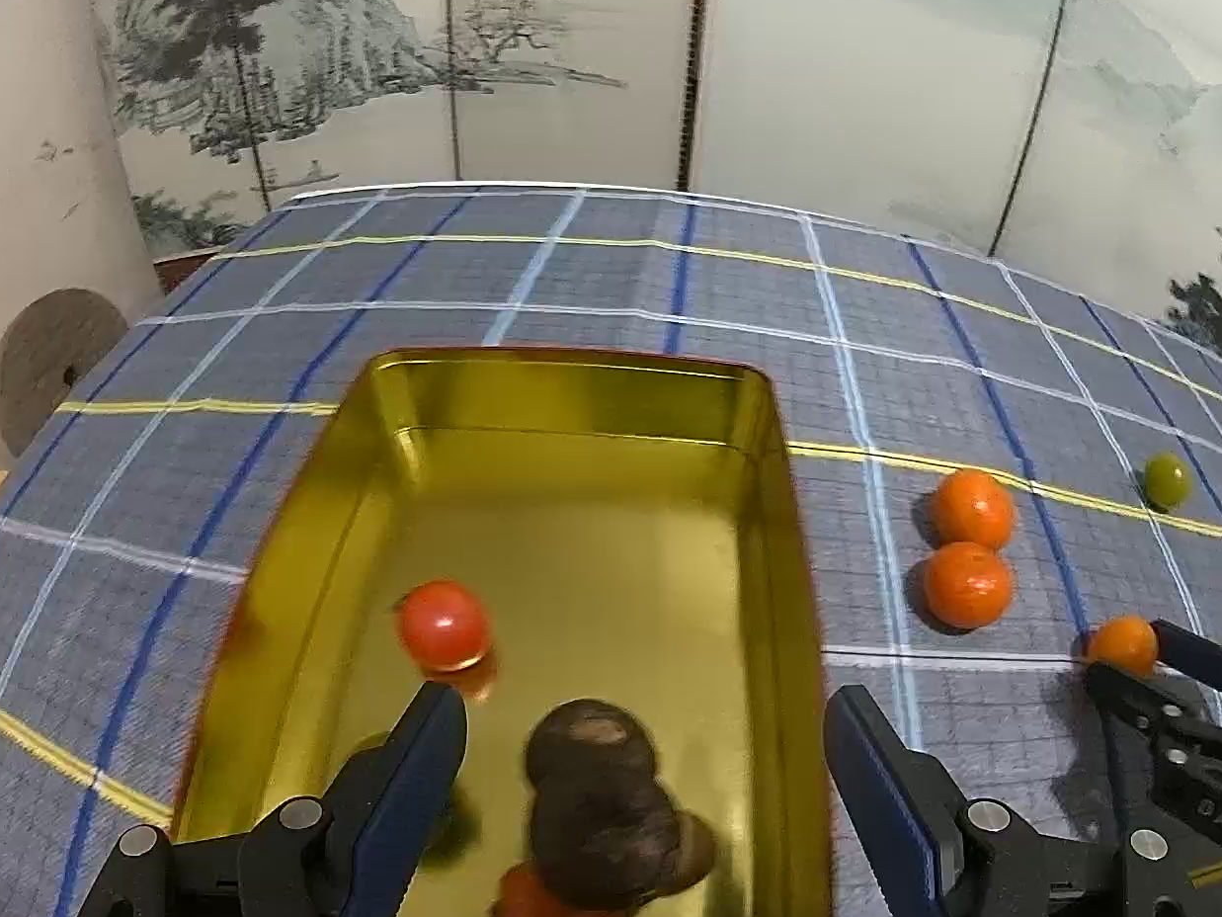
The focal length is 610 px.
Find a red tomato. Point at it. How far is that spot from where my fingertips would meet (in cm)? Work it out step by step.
Where the fingertips would meet: pixel (639, 687), depth: about 13.1 cm
Red tomato: pixel (444, 634), depth: about 18.9 cm
Ahead = object depth - fingertip depth = 18.9 - 13.1 = 5.8 cm
Right of the fingertips: about -6.4 cm
Down from the fingertips: about -0.1 cm
Straight-line distance = sqrt(ahead^2 + right^2 + down^2) = sqrt(5.8^2 + (-6.4)^2 + (-0.1)^2) = 8.6 cm
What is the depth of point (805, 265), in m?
0.427
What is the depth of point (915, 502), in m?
0.272
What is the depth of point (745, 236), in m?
0.453
